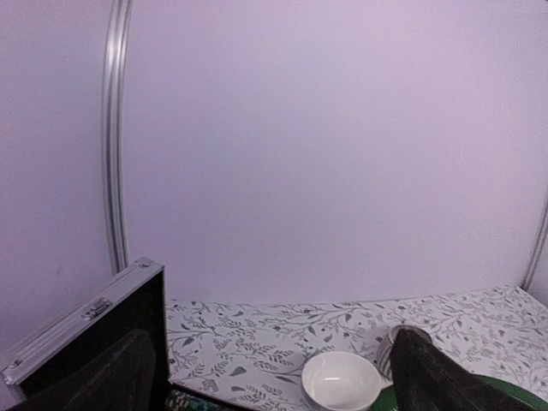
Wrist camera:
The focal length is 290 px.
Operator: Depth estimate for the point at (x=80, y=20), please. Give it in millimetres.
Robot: Approximately 324 mm.
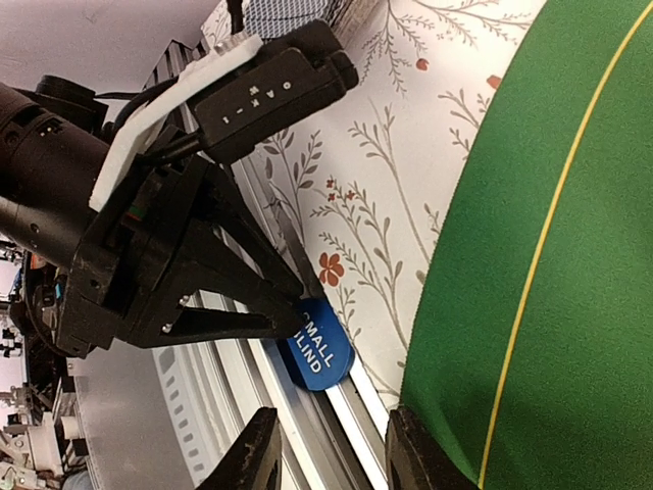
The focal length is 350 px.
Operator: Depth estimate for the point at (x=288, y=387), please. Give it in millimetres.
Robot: Approximately 164 mm.
